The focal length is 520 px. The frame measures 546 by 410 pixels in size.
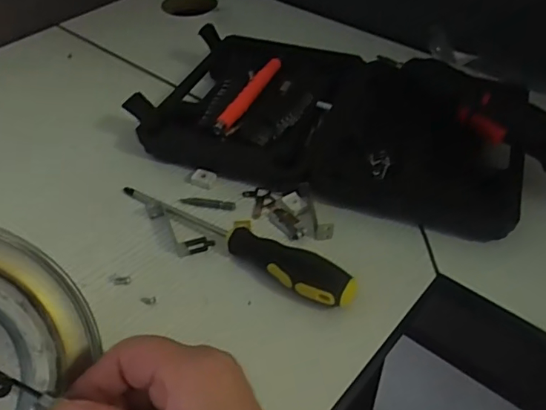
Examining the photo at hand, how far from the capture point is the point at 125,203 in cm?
45.0

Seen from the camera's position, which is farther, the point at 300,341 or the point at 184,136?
the point at 184,136

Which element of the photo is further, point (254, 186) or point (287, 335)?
point (254, 186)

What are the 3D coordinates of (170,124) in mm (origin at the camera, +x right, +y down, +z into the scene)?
(-97, -77, 494)

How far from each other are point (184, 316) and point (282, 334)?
7.1 centimetres

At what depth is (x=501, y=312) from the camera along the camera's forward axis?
0.372m

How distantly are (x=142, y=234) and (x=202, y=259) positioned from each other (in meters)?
0.058

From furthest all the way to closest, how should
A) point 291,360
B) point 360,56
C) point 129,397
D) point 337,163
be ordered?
1. point 360,56
2. point 337,163
3. point 291,360
4. point 129,397

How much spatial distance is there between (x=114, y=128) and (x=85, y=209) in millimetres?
126

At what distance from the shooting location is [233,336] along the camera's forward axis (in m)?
0.358

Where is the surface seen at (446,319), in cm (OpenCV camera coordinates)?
(15.2, 10.0, 44.9)

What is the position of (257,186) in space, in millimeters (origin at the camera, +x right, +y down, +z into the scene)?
(-14, -16, 462)

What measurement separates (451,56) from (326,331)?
400mm

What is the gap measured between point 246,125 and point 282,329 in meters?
0.220

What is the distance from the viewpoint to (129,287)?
38.7 cm

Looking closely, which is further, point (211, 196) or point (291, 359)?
point (211, 196)

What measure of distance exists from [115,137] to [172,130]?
72 millimetres

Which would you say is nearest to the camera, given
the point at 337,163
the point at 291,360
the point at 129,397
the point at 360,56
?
the point at 129,397

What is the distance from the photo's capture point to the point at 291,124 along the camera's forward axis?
0.508 m

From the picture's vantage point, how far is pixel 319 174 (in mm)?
443

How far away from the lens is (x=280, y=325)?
0.362 meters

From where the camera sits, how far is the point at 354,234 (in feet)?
1.376

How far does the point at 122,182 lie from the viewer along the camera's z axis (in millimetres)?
469
